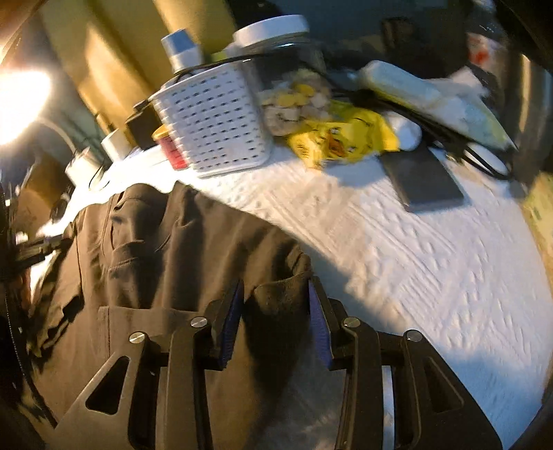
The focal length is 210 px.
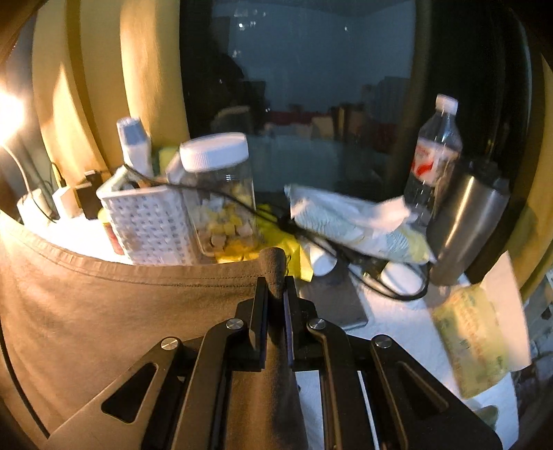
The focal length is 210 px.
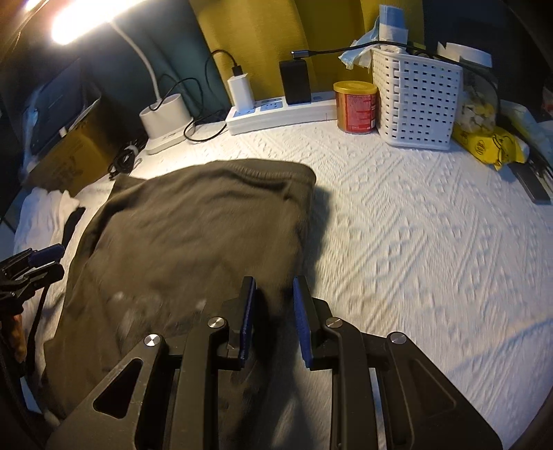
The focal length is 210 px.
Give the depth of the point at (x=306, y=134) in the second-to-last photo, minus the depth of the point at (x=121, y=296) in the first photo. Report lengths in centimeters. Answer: 21 cm
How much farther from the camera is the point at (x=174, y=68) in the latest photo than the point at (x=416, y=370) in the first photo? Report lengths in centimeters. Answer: 23 cm
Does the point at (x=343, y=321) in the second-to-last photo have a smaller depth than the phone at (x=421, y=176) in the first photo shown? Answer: No
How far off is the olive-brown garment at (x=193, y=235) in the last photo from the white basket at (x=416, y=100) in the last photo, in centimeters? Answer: 26 cm
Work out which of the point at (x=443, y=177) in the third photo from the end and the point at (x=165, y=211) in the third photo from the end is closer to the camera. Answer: The point at (x=443, y=177) in the third photo from the end
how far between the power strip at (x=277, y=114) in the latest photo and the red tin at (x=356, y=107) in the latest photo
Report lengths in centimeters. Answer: 11 cm
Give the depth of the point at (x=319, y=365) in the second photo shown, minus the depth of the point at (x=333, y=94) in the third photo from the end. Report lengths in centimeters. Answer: -10 cm
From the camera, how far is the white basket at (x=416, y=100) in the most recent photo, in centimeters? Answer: 16 cm
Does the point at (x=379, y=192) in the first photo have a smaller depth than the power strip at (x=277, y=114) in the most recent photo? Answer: Yes
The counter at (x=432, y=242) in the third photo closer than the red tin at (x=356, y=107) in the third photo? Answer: Yes
